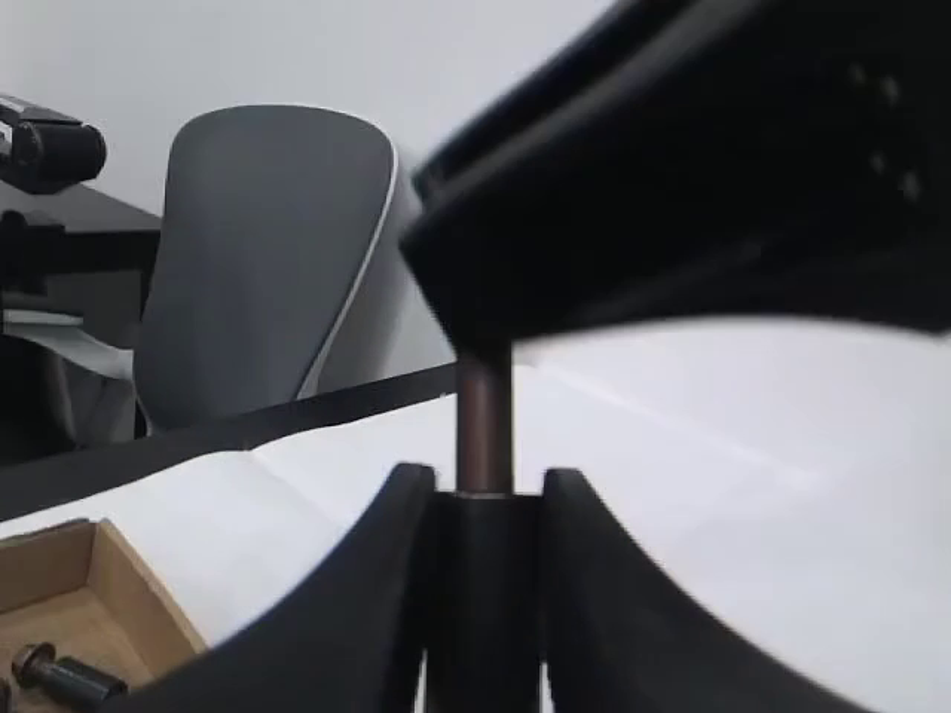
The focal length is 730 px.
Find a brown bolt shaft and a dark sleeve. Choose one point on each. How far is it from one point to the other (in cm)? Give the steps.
Brown bolt shaft: pixel (479, 424), depth ≈ 11.0 cm
Dark sleeve: pixel (483, 571), depth ≈ 10.3 cm
Gap in the image plane ≈ 2.0 cm
Depth gap = 11.0 − 10.3 = 0.7 cm
Straight-line distance = √(gap in the image plane² + depth gap²) = √(2.0² + 0.7²) = 2.1 cm
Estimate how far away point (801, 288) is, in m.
0.094
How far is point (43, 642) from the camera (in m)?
0.373
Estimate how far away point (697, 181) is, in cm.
9.3
